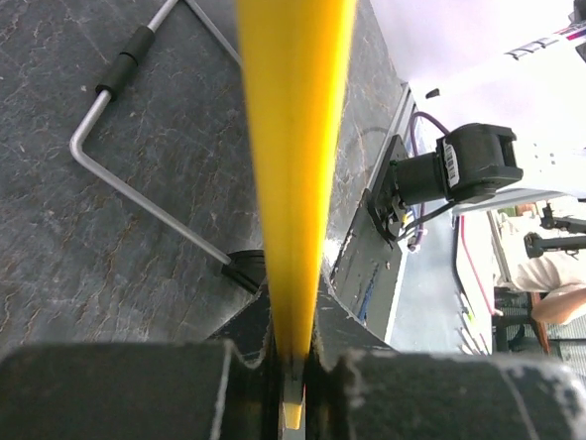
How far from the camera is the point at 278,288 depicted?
2.46 inches

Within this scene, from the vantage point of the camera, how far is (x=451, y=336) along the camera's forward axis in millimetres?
654

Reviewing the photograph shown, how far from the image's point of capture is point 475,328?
0.80 metres

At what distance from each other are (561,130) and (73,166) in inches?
33.62

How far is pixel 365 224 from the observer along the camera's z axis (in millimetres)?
440

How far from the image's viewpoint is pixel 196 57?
10.17 inches

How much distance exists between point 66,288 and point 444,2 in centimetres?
70.8

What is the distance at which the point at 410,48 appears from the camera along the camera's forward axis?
0.70 m

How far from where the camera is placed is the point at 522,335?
3.64m

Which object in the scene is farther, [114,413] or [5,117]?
[5,117]

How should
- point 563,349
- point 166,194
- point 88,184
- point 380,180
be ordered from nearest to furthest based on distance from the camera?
point 88,184, point 166,194, point 380,180, point 563,349

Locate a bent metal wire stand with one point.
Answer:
[159, 211]

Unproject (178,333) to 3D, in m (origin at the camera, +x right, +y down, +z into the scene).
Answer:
(-0.060, 0.060, 0.205)

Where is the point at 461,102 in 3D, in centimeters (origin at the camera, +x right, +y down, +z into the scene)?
(33.2, -23.2, 75.9)

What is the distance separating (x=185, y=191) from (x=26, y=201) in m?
0.09

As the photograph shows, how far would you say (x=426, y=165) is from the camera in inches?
19.17

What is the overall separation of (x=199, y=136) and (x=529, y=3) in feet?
2.08

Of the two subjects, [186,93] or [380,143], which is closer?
[186,93]
